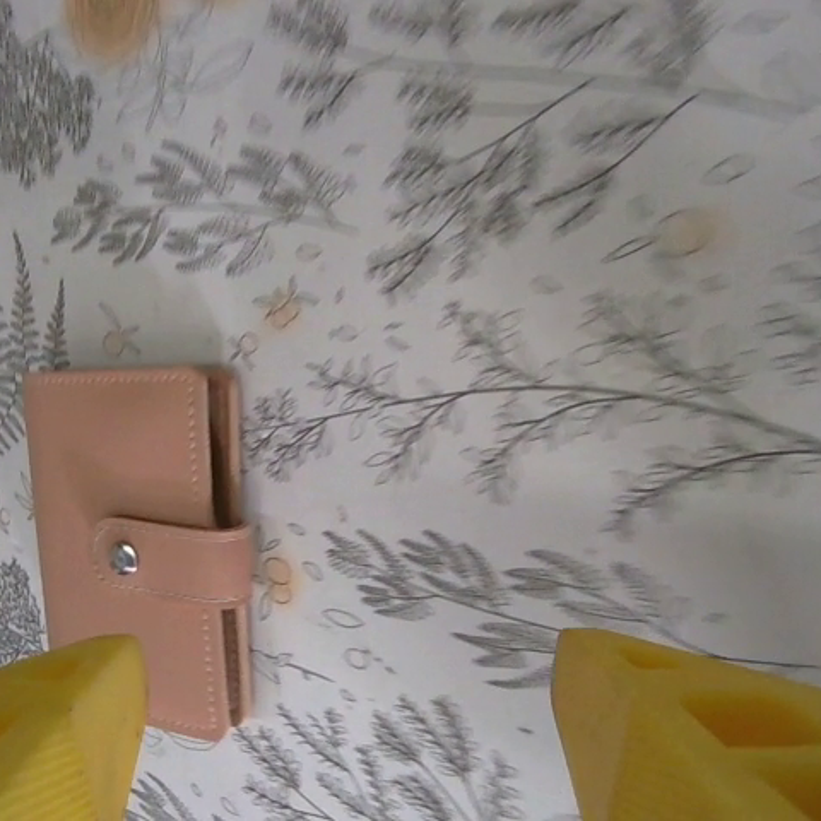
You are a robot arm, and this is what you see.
Input: With a tolerance of 2.7 centimeters, is the gripper pointed at the strap @ <197, 565>?
Output: no
Input: the depth at the small reddish-brown leather-like card holder @ <144, 543>, in cm? Answer in a sentence.
Output: Looking through the camera, the small reddish-brown leather-like card holder @ <144, 543> is about 18.3 centimeters away.
Input: How far should the end effector advance along its axis to be level with the strap @ <197, 565>, in cm? Answer in a sentence.
Output: Along the tool axis, the strap @ <197, 565> sits beyond the tool tip by 7.4 centimeters.
Input: Side of the small reddish-brown leather-like card holder @ <144, 543> with respect to the end effector: left or right? Answer in a sentence.
Output: From the hand's current position, the small reddish-brown leather-like card holder @ <144, 543> is to the left.
